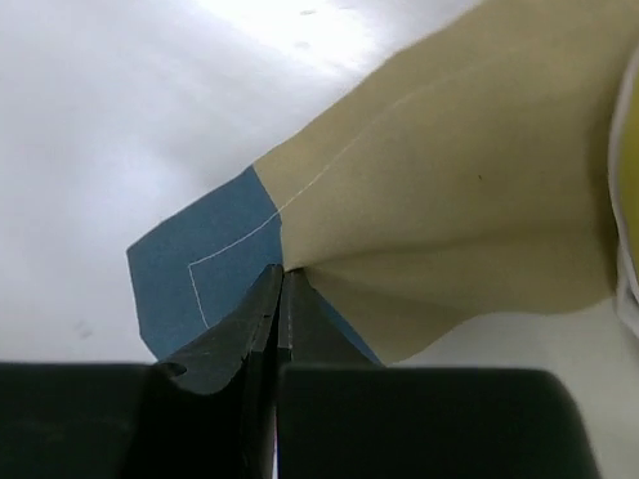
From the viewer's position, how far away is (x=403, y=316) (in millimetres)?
192

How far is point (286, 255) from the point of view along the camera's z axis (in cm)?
17.3

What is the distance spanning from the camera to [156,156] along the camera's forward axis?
21.2 centimetres

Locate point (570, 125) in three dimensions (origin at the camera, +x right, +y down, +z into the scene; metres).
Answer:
(0.085, -0.039, 0.171)

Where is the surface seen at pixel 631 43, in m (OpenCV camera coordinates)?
(0.101, -0.063, 0.161)

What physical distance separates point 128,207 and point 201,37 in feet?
0.26

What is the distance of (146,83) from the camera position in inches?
8.03

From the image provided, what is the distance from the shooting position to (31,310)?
242 millimetres

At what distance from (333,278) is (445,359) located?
7.6 cm

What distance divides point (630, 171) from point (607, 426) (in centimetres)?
11.5

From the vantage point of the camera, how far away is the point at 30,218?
8.98 inches

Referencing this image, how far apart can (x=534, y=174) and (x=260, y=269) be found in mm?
101

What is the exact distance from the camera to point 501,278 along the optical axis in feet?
0.64

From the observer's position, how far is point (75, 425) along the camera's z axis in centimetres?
3.1

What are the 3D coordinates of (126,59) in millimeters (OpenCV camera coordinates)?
(-80, -74, 202)

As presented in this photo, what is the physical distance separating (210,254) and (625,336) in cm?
16.9

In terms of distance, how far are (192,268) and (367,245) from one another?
0.07m

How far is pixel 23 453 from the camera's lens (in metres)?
0.03
